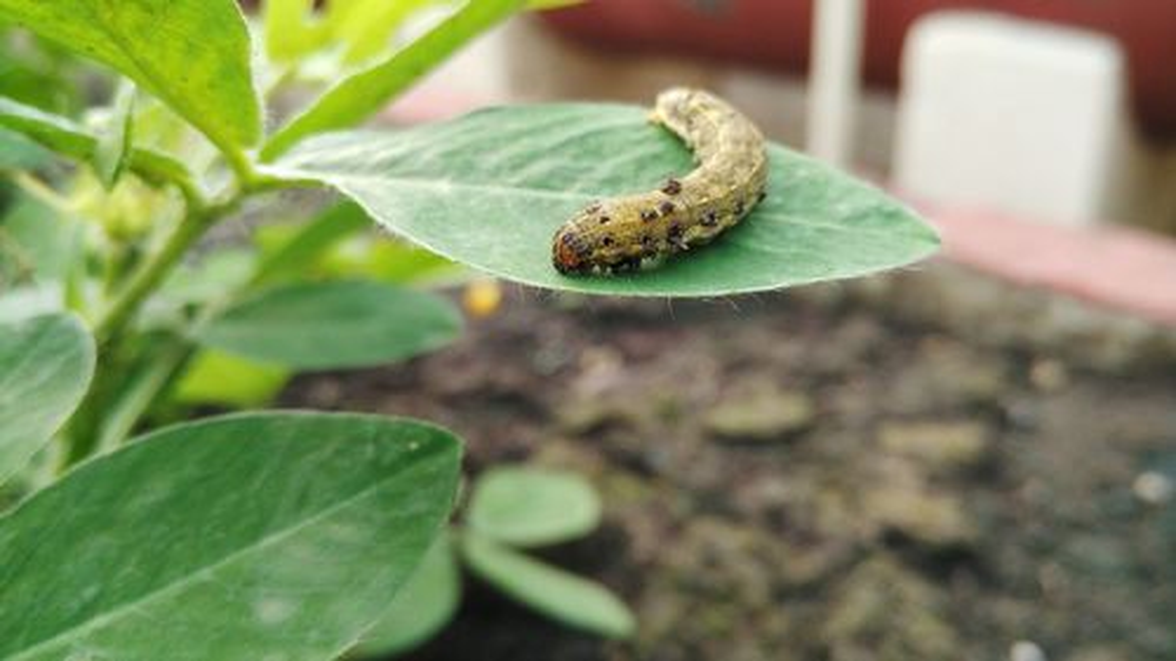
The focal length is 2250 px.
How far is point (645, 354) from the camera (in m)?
0.406
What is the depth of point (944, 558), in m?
0.342
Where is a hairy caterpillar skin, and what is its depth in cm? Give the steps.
Position in the image: (676, 196)
Edges: (565, 274), (753, 125)
Size in the image = √((753 − 565)² + (274 − 125)²) = 240 px
True size ≈ 2.3 cm
Depth = focal length × true size / size in the image = 2250 × 2.3 / 240 = 21.6 cm
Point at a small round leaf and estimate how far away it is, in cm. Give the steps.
Position in the image: (532, 506)
Edges: (471, 504), (598, 509)
Size in the image = √((598 − 471)² + (509 − 504)²) = 127 px
True size ≈ 1.8 cm
Depth = focal length × true size / size in the image = 2250 × 1.8 / 127 = 31.9 cm
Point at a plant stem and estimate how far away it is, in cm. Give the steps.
Position in the image: (158, 269)
Edges: (95, 337), (234, 196)
Size in the image = √((234 − 95)² + (337 − 196)²) = 198 px
True size ≈ 2.0 cm
Depth = focal length × true size / size in the image = 2250 × 2.0 / 198 = 22.7 cm
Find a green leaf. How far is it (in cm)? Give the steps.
Position in the image: (593, 161)
Edges: (283, 161), (937, 245)
Size in the image = √((937 − 283)² + (245 − 161)²) = 659 px
True size ≈ 6.2 cm
Depth = focal length × true size / size in the image = 2250 × 6.2 / 659 = 21.2 cm
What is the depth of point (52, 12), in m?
0.198
